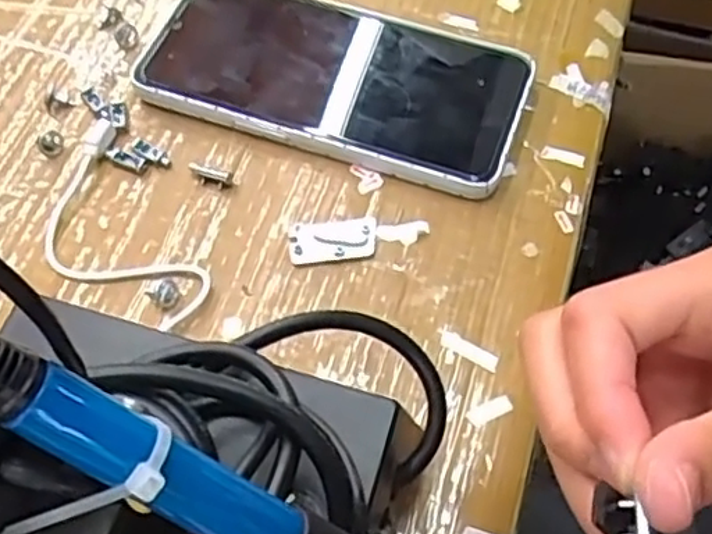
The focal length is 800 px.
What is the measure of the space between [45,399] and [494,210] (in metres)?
0.226

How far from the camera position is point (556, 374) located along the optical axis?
192 millimetres

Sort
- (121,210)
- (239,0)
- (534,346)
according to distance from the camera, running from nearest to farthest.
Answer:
(534,346) → (121,210) → (239,0)

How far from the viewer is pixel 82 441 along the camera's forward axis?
14.1 centimetres

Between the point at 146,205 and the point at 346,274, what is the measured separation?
0.295 feet

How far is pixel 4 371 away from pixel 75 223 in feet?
0.676

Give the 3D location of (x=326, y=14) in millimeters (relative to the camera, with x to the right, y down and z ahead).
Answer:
(-14, -116, 367)

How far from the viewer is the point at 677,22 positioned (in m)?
0.924

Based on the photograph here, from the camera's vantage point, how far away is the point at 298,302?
0.998 feet

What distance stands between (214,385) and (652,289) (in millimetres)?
109

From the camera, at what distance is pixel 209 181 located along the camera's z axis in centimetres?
33.4

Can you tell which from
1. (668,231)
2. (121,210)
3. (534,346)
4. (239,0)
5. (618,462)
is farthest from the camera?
(668,231)

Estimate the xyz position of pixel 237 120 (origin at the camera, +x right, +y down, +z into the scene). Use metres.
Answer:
(-0.051, -0.062, 0.341)

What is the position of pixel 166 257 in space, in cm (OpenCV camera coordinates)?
(-7.5, -0.4, 31.7)

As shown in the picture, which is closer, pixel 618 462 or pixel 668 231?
pixel 618 462

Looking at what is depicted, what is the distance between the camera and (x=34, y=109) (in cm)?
35.6

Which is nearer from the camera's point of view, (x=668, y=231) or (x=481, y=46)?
(x=481, y=46)

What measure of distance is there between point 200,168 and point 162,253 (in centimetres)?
4.0

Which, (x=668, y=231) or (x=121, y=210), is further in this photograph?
(x=668, y=231)

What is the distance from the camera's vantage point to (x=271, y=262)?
0.314 meters

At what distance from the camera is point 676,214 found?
0.893m

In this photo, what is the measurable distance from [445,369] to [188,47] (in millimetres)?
183

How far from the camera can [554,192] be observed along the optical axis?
1.090ft
